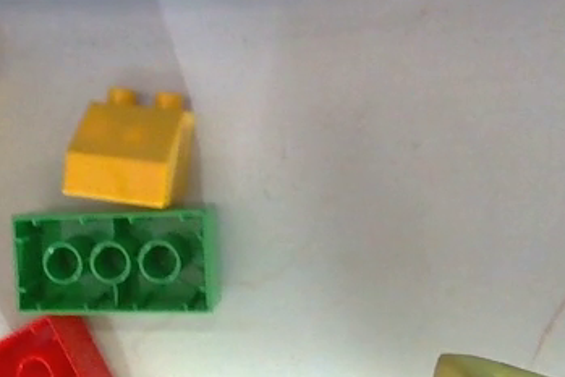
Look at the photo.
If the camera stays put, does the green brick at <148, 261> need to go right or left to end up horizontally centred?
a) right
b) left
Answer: a)
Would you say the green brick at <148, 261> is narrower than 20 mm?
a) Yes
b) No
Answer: b)
